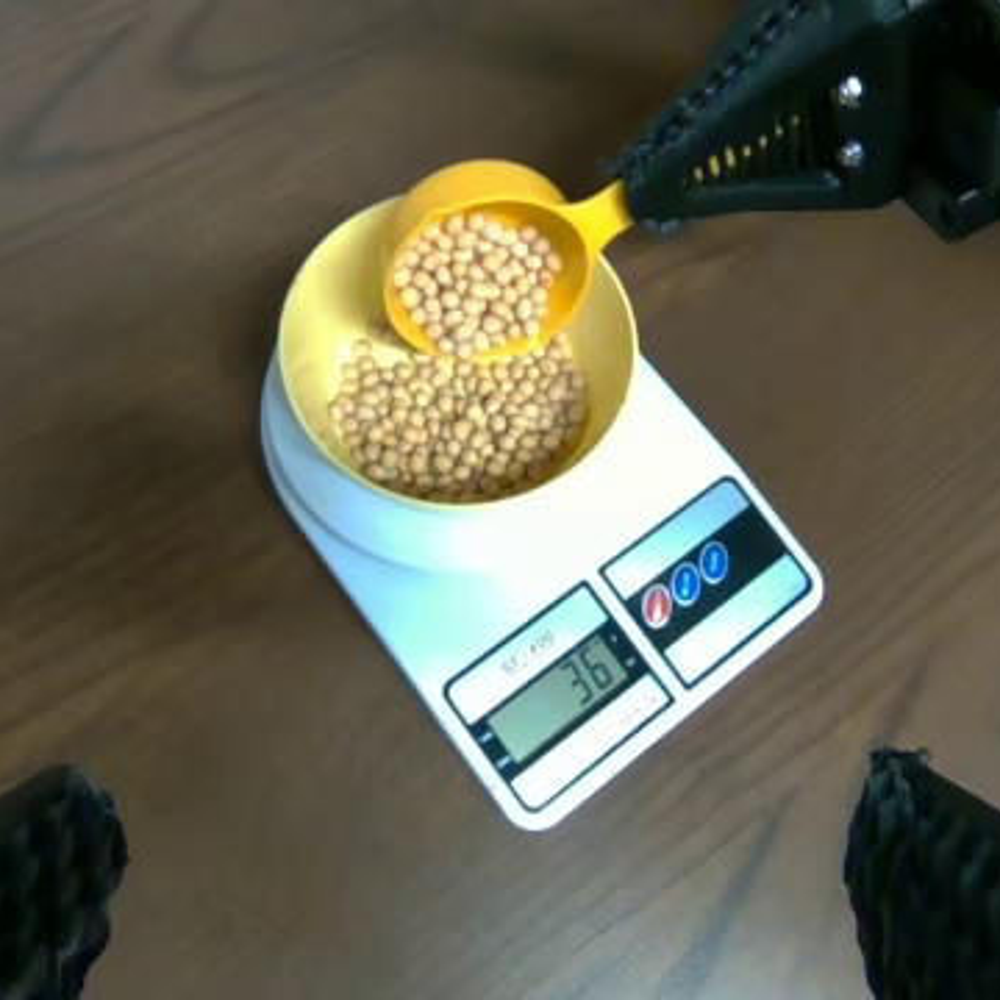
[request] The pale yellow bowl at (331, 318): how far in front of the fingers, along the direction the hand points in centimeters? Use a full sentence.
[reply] Counting only the direction the gripper points, the pale yellow bowl at (331, 318) is ahead of the jaw tips by 24.7cm.
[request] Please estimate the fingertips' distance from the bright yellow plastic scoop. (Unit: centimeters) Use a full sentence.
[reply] Right now, the bright yellow plastic scoop is 20.7cm from the gripper tips.
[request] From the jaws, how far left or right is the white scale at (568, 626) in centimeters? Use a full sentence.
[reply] Relative to the jaws, the side-to-side position of the white scale is 2.8cm to the right.
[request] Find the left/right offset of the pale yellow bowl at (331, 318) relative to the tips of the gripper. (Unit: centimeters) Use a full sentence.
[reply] I need to move sideways to line up with the pale yellow bowl at (331, 318), and the move is 5.7cm to the left.
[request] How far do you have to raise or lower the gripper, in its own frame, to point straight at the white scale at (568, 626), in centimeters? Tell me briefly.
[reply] Shift 11.6cm down.
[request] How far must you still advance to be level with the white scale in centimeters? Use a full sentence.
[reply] To be level with the white scale, the gripper must still advance 21.0cm.
